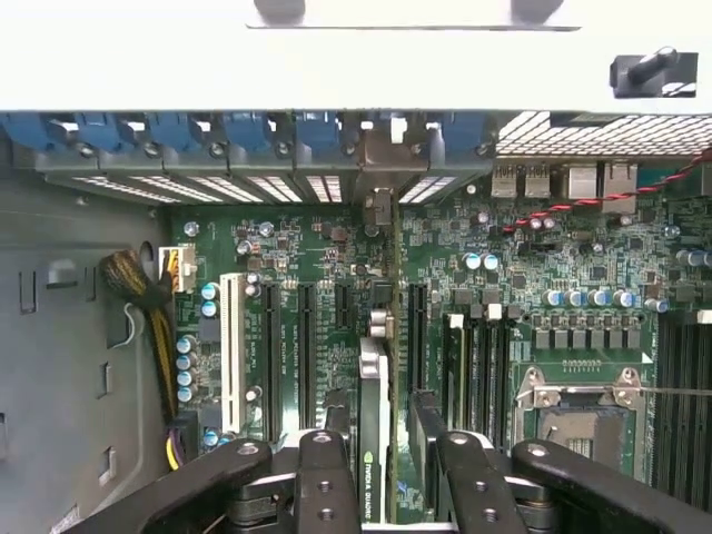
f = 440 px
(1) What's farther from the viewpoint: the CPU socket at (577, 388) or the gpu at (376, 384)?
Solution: CPU socket
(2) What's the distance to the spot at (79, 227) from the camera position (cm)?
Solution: 17.0
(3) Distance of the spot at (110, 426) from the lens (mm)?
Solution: 193
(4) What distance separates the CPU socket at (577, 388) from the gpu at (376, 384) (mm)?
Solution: 135
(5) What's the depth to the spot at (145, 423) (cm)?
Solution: 22.4
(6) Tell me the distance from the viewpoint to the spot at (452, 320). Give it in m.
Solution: 0.228
